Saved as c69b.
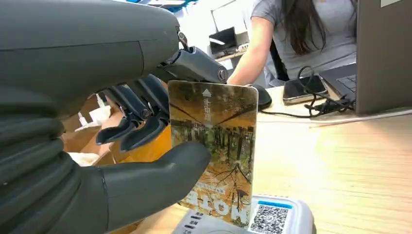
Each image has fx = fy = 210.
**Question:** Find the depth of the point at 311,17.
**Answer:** approx. 52.4 cm

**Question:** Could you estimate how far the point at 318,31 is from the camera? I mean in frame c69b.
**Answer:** approx. 53.5 cm

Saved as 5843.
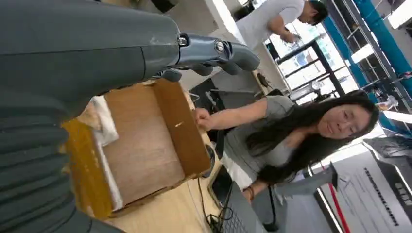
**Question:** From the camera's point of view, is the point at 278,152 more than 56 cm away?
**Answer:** yep

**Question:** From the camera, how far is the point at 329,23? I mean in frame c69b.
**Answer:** approx. 52.0 cm

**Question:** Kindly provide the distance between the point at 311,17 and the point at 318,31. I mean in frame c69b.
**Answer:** approx. 3.9 cm

